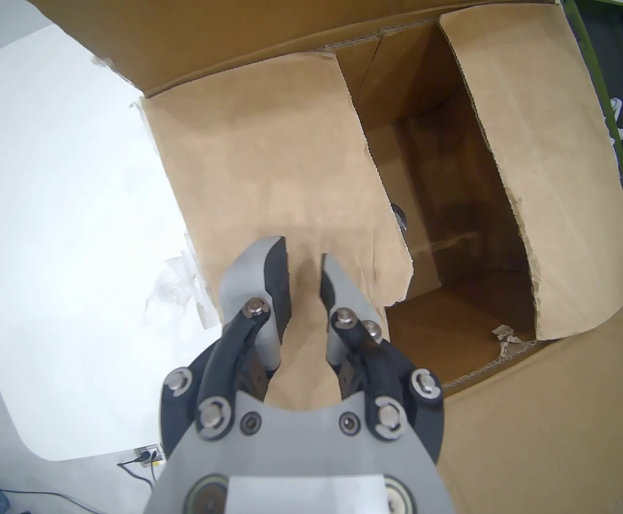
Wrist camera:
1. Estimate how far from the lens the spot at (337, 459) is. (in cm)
approx. 5.7 cm
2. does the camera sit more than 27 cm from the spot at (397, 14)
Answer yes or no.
no
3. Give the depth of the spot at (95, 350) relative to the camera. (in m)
approx. 0.285 m
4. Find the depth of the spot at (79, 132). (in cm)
approx. 27.2 cm
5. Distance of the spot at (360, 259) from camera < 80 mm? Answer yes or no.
no
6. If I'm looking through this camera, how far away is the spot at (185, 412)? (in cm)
approx. 6.2 cm
